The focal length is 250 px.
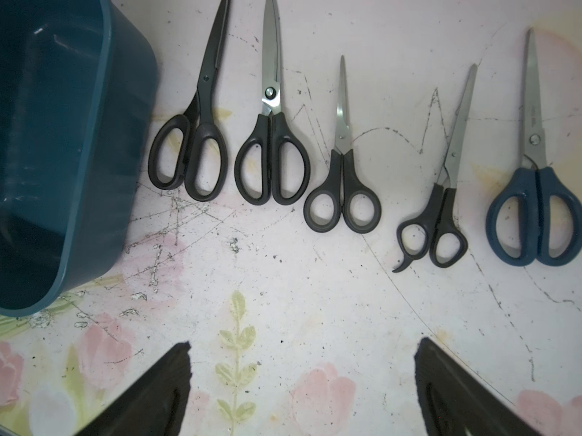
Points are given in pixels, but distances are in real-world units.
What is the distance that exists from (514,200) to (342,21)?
0.197m

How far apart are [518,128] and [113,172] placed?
0.327 meters

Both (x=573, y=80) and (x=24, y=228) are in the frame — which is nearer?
(x=573, y=80)

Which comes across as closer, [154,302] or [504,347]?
[504,347]

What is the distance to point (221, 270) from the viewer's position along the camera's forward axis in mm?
232

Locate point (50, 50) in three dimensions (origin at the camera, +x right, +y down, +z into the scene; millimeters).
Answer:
(-236, -154, 249)

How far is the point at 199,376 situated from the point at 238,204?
15.8 centimetres

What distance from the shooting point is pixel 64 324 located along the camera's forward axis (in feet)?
0.852

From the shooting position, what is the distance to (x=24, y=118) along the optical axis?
257mm

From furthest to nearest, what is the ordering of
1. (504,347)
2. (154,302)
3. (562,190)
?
(154,302) → (504,347) → (562,190)

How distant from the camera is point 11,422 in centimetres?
27.3

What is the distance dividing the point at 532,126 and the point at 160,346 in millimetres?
366

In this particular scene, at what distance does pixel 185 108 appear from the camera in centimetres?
23.1

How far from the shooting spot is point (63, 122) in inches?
9.85

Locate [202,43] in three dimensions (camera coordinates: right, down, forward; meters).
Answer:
(-0.080, -0.148, 0.226)

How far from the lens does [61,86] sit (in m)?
0.249

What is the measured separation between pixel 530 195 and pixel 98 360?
1.343 ft

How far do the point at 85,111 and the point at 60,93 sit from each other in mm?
32

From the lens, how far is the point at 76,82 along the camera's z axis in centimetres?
24.6

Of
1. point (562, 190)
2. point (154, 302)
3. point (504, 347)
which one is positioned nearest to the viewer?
point (562, 190)

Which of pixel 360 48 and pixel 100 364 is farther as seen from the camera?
pixel 100 364

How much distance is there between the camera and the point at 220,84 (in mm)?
225

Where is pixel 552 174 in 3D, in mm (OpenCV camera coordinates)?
(197, -30, 178)
